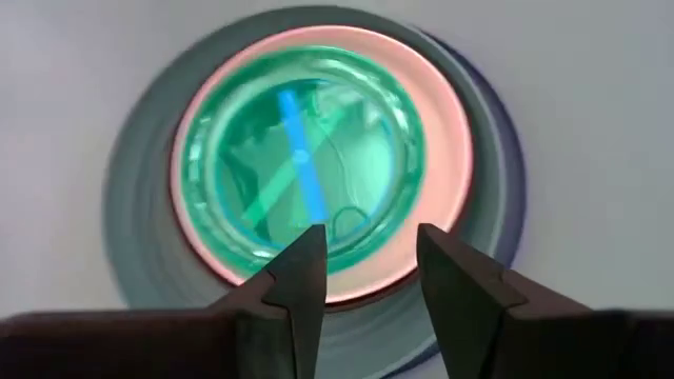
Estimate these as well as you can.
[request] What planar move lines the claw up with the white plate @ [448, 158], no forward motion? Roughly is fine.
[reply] Right 0.05 m; up 0.00 m.
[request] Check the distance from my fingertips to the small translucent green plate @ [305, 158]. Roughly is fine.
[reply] Roughly 0.13 m.
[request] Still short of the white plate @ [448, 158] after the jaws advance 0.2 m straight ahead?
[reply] No.
